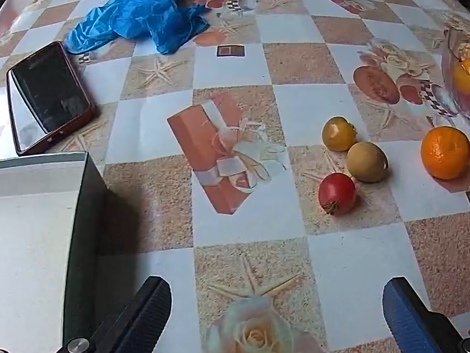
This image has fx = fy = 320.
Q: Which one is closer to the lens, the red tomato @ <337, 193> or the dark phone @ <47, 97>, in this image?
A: the red tomato
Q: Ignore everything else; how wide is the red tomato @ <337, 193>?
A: 0.9 in
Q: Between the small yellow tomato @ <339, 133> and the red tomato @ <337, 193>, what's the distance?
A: 1.9 in
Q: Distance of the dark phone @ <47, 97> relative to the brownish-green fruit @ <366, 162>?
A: 10.5 in
